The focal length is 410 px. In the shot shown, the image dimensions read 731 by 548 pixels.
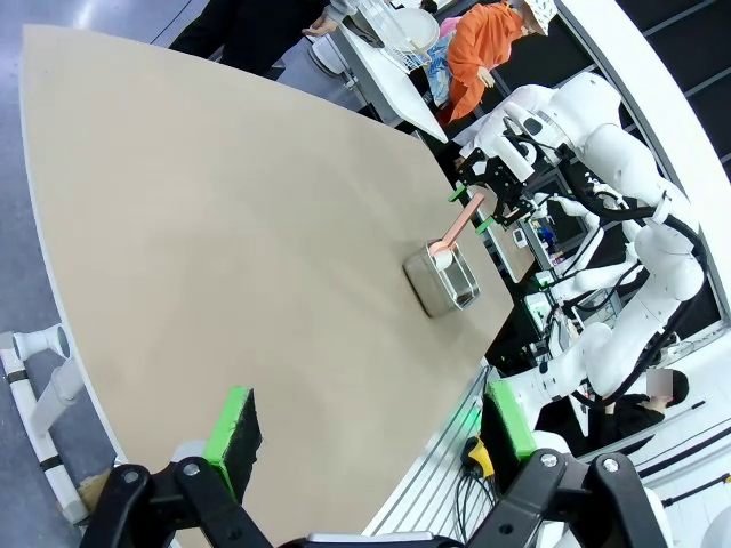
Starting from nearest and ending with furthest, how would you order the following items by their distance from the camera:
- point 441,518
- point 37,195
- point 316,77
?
1. point 37,195
2. point 441,518
3. point 316,77

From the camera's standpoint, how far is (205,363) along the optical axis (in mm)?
304

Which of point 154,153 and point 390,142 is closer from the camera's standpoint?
point 154,153

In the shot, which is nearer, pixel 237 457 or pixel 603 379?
pixel 237 457

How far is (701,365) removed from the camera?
3268mm

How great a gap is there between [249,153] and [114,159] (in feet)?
0.64

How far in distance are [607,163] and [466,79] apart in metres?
1.44

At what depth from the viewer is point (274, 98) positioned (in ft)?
1.97

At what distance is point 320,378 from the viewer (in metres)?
0.40

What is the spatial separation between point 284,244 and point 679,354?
502.5 cm

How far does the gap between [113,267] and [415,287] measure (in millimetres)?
481

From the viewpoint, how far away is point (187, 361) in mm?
293

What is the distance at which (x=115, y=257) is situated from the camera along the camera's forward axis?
0.911ft

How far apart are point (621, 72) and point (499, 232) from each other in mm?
2913

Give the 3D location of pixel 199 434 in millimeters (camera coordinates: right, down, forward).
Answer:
(-120, 112, 271)

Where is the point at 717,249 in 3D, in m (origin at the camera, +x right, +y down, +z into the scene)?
(3.731, -0.330, 3.231)

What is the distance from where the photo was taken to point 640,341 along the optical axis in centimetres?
82.6

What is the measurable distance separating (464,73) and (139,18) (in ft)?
5.69

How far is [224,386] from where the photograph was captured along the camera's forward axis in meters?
0.31

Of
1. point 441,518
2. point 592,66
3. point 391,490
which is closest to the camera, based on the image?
point 391,490

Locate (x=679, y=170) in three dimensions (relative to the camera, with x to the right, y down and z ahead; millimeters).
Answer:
(3237, -1133, 3294)

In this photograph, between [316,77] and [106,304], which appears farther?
[316,77]

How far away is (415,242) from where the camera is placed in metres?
0.78
